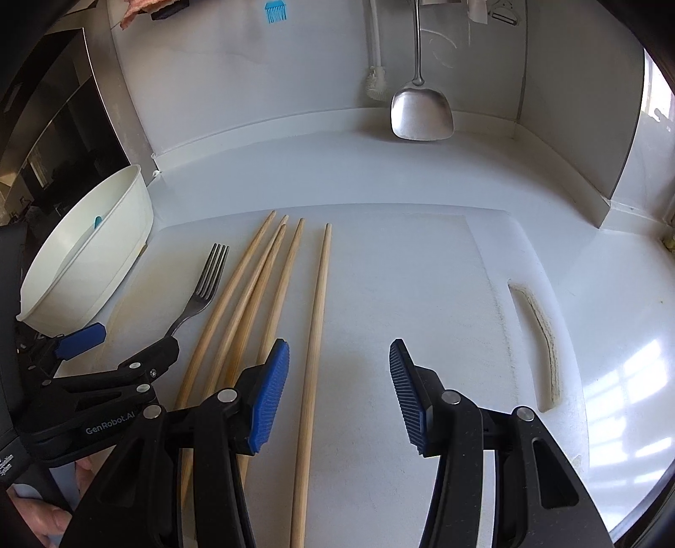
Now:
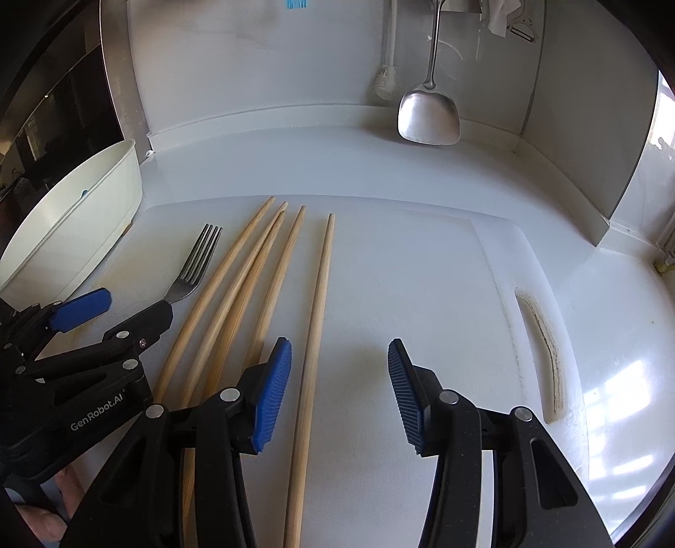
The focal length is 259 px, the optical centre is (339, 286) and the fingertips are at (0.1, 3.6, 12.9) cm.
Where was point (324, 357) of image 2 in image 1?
[324, 358]
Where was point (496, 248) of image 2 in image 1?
[490, 242]
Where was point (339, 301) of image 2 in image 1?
[338, 305]
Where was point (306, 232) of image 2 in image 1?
[306, 242]
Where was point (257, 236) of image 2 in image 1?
[261, 251]
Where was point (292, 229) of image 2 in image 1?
[292, 241]
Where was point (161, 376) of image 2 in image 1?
[183, 384]
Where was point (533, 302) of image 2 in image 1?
[529, 293]
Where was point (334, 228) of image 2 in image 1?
[331, 237]
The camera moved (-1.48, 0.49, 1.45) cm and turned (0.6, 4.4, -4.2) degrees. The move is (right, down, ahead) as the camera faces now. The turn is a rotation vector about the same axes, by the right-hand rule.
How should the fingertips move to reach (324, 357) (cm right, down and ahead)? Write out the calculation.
Same point in image 1: (324, 358)
Lens distortion: small
Without the rotation = (324, 358) rotated by (-0.6, -4.4, 4.2) degrees = (298, 359)
Shift in x = 298 − 324 = -26 px
Pixels from centre = 298 − 339 = -41 px
Depth = (focal length × move right − pixels from centre × move ahead) / shift = (259 × (-1.48) − (-41) × 1.45) / (-26) = (-383.32 − (-59.45)) / (-26) = -323.87 / (-26) = 12.5 cm
Right of the camera = (x − centre x) × depth / focal length = (324 − 339) × 12.5 / 259 = -0.7 cm
Down from the camera = (y − centre y) × depth / focal length = (357 − 286) × 12.5 / 259 = 3.4 cm
Offset = (right, down, depth) − fingertips = (-0.7, 3.4, 12.5) − (0.1, 3.6, 12.9) = (-0.8, -0.2, -0.4) cm
Between the fingers? yes
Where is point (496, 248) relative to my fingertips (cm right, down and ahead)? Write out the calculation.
Same point in image 1: (490, 242)
Lens distortion: too large to triangulate
Depth ≈ 18.1 cm
Right of the camera ≈ 12.7 cm
Down from the camera ≈ -3.1 cm
Offset = (right, down, depth) − fingertips = (12.7, -3.1, 18.1) − (0.1, 3.6, 12.9) = (12.6, -6.7, 5.2) cm
Between the fingers? no
